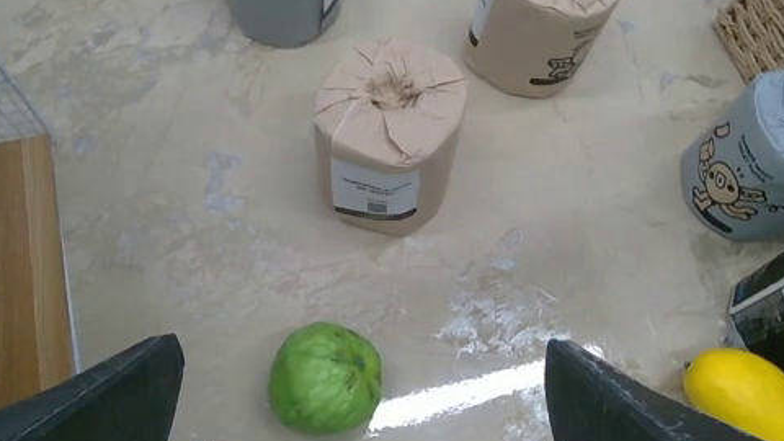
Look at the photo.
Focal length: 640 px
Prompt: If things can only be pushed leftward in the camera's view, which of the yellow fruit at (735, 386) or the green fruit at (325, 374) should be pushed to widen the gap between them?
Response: the green fruit

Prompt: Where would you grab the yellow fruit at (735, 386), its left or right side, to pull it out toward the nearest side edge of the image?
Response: right

